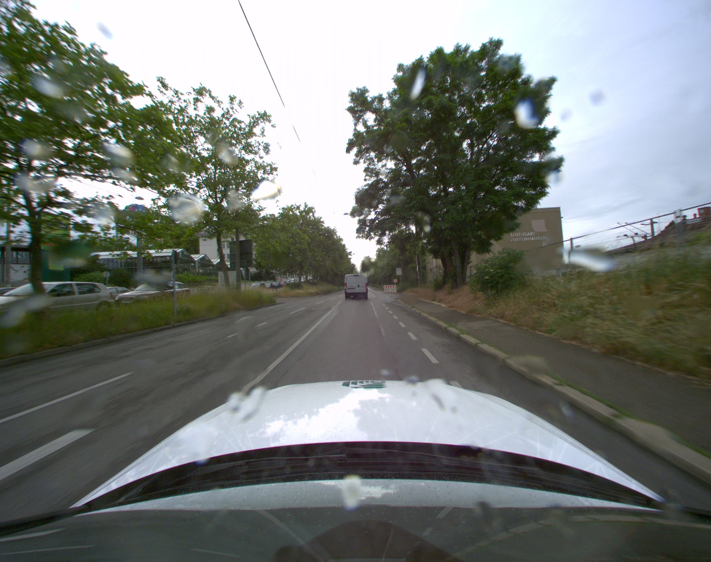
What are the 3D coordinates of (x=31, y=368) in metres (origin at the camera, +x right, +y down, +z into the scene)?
(-6.82, 1.83, 5.51)

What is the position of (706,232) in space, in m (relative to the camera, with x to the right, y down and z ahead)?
(6.82, -0.91, 5.25)

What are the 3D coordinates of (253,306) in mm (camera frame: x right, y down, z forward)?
(-7136, 1772, 17647)

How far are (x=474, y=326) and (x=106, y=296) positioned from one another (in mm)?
14240

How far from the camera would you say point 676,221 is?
7.05 meters

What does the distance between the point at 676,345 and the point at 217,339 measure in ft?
31.5

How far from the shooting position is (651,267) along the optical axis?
5.79 metres

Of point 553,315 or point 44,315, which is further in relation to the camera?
point 44,315

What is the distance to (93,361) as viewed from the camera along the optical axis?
233 inches

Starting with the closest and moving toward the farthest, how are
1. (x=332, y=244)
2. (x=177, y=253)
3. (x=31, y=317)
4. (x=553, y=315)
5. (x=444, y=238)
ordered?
(x=553, y=315), (x=31, y=317), (x=177, y=253), (x=444, y=238), (x=332, y=244)

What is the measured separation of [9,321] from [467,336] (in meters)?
11.6

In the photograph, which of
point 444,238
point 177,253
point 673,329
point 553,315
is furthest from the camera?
point 444,238

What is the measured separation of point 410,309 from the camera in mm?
13846

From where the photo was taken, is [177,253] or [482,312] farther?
[177,253]

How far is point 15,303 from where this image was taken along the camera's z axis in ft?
22.8

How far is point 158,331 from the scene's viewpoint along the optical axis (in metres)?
9.74

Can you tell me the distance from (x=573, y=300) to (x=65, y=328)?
13.5m

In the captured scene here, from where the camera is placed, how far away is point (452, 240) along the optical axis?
1583cm

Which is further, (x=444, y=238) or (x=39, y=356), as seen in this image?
(x=444, y=238)

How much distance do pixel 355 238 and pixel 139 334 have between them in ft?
44.3

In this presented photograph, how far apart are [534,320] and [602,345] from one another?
2274mm

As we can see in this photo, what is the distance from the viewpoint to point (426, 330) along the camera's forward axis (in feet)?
26.2

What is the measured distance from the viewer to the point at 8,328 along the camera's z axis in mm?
6733
